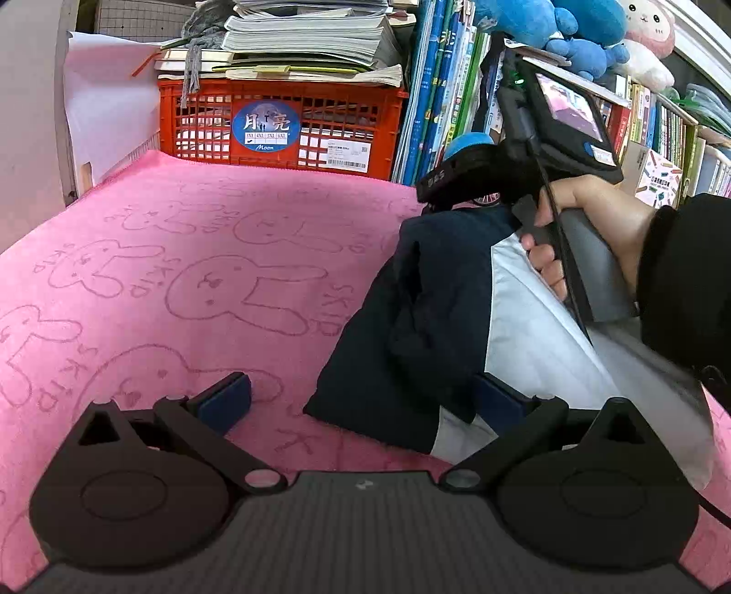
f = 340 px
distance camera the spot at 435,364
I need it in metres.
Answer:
Approximately 0.138 metres
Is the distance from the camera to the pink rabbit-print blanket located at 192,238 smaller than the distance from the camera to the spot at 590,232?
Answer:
No
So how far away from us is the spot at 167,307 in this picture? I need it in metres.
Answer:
Approximately 0.182 metres
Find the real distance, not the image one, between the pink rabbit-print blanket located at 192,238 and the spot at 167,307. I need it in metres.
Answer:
Approximately 0.092 metres
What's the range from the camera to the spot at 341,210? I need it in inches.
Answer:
Approximately 13.3 inches
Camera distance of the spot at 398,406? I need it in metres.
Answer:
Approximately 0.138 metres
